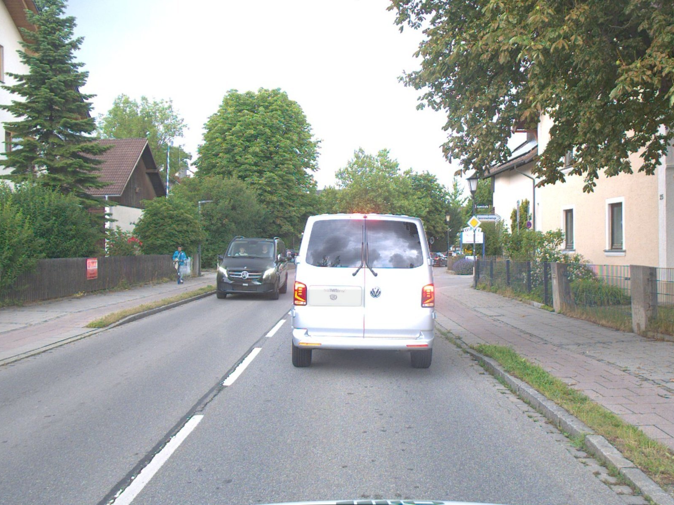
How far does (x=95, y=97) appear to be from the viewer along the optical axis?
22819 millimetres

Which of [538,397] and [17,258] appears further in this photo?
[17,258]

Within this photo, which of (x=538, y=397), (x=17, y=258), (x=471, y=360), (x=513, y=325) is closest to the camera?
(x=538, y=397)

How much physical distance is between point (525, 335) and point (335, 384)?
17.5 ft

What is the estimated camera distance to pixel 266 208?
2137 inches

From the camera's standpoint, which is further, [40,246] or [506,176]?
[506,176]

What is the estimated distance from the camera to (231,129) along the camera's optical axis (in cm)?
5697

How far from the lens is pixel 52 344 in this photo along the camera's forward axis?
11.1 meters

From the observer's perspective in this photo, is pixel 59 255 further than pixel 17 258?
Yes

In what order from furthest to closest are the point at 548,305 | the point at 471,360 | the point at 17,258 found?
the point at 548,305
the point at 17,258
the point at 471,360

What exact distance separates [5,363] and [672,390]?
826cm

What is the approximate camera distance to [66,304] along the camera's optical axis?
1746cm

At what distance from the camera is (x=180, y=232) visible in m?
30.8

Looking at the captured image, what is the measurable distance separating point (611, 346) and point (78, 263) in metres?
15.1

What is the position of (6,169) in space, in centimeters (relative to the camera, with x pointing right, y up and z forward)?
(-1025, 246, 2135)

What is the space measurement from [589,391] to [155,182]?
4996cm

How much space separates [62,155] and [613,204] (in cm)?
1745

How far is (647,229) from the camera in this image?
18566 millimetres

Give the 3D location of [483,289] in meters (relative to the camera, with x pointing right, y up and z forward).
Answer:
(5.37, -1.29, 24.75)

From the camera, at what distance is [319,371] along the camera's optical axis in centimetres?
851

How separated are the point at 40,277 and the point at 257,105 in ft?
141

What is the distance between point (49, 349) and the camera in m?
10.7

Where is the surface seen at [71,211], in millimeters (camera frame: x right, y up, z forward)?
(-7831, 1165, 20264)
